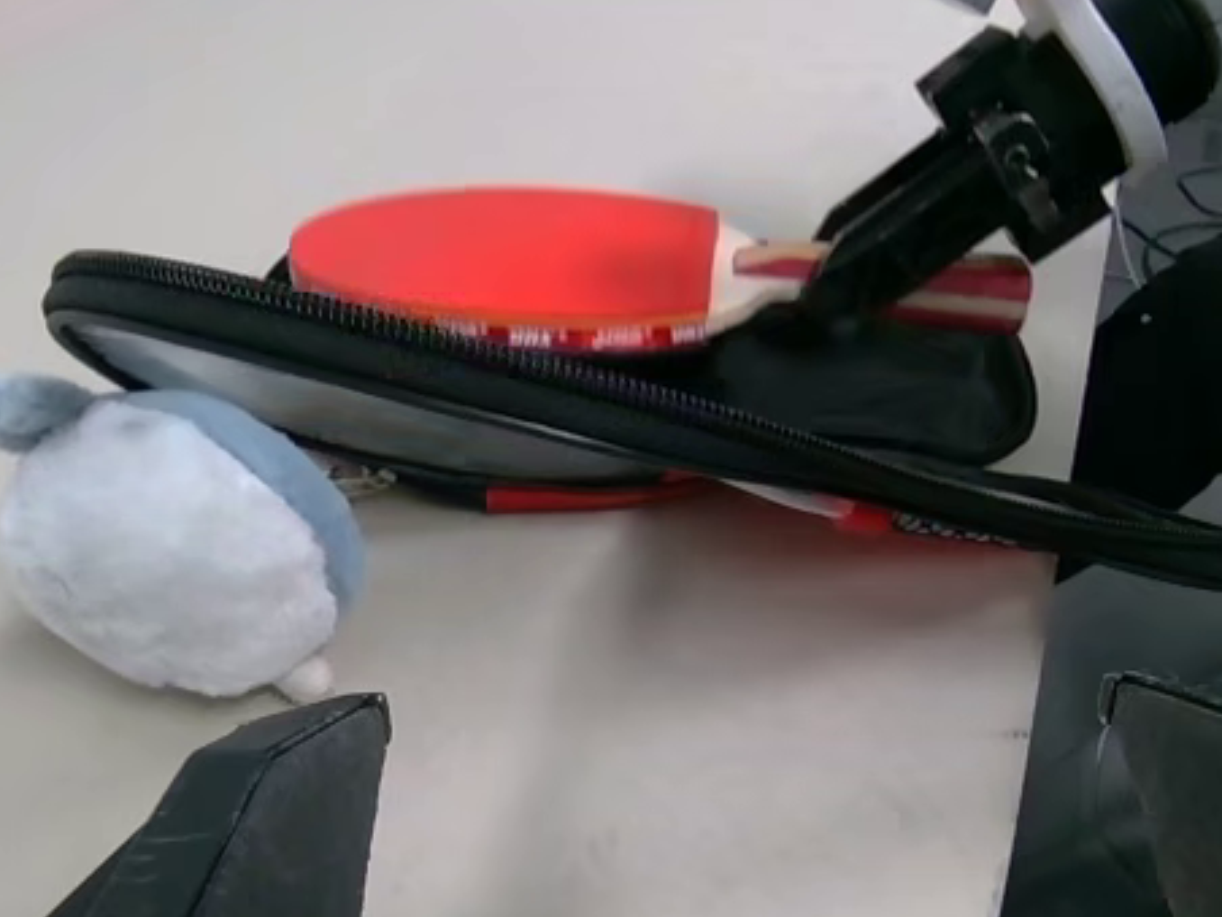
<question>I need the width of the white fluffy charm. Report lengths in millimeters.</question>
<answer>I'd put it at 68 millimetres.</answer>
